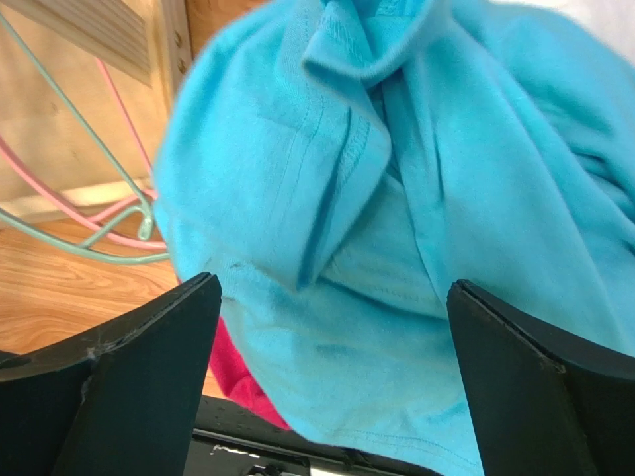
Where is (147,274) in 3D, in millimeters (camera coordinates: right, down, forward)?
(-154, 33, 394)

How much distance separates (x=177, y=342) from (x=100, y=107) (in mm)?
368

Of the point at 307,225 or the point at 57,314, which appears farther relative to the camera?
the point at 57,314

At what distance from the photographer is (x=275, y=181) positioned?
13.3cm

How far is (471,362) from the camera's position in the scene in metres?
0.121

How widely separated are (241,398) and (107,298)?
20.7cm

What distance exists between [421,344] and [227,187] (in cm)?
8.4

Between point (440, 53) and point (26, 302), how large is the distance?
43.5cm

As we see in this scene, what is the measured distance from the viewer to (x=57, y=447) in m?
0.067

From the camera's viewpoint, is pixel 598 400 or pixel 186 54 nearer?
pixel 598 400

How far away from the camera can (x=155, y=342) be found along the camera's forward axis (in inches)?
3.85

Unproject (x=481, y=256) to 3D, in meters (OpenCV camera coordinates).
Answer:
(0.051, 0.006, 0.131)

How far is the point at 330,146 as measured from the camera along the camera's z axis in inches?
5.03

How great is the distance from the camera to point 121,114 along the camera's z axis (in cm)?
40.0

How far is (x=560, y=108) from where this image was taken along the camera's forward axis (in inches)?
5.70

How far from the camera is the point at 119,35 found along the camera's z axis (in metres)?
0.301
